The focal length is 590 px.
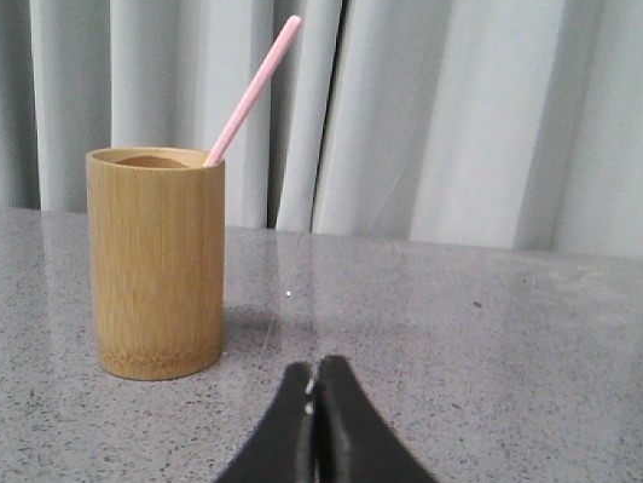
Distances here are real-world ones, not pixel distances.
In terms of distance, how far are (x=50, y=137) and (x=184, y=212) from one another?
452mm

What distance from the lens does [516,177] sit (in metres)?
0.68

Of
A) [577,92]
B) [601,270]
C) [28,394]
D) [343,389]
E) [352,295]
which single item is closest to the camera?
[343,389]

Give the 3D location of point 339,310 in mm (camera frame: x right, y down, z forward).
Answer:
(14, 56, 480)

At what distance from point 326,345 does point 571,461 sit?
16.9 centimetres

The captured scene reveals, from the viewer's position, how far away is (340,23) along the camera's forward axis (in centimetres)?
65.7

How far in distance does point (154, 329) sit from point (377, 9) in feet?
1.45

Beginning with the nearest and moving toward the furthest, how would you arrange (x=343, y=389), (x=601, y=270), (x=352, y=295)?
(x=343, y=389) → (x=352, y=295) → (x=601, y=270)

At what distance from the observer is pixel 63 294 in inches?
18.55

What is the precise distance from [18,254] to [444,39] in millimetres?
494

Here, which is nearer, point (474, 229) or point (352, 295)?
point (352, 295)

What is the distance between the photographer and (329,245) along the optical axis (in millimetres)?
654

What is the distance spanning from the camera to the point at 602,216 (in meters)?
0.72

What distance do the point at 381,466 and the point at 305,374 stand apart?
0.107 feet

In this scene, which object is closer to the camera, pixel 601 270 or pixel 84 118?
pixel 601 270

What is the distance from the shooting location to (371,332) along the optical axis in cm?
44.6

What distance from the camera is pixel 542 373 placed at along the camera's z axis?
40.4cm

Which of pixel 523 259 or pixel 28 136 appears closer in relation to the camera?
pixel 523 259

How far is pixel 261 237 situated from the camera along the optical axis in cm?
66.2

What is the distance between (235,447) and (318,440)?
0.22 m

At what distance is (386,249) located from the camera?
2.131 feet

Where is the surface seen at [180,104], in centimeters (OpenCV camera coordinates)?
(-16.6, -16.0, 69.9)

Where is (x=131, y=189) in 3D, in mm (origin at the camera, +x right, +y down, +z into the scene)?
(-102, -28, 318)
